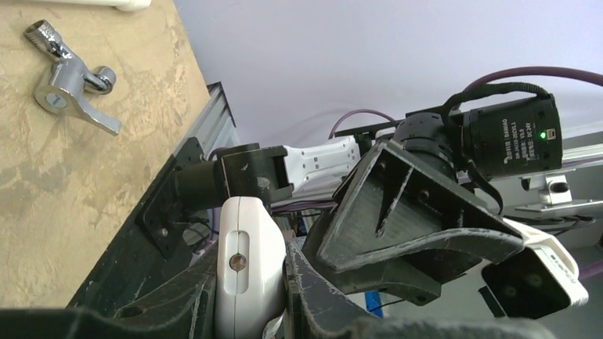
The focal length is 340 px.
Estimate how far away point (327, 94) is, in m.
0.67
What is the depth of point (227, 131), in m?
0.68
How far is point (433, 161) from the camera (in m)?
0.24
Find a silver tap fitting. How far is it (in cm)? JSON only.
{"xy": [72, 78], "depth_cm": 27.2}
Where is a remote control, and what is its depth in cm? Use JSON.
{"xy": [247, 270], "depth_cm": 9.9}
